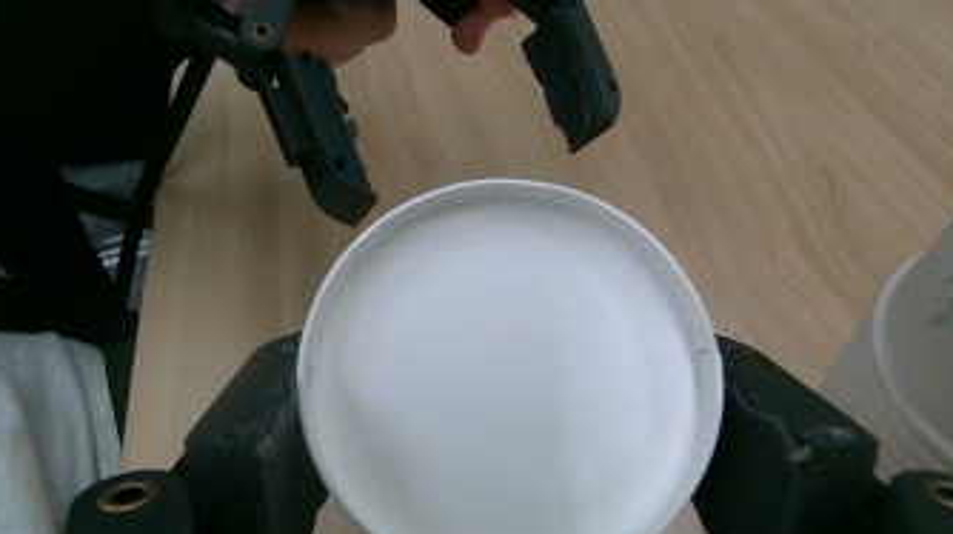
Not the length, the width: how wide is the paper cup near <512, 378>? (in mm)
around 53 millimeters
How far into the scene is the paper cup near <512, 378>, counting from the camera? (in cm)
around 8.2 centimeters
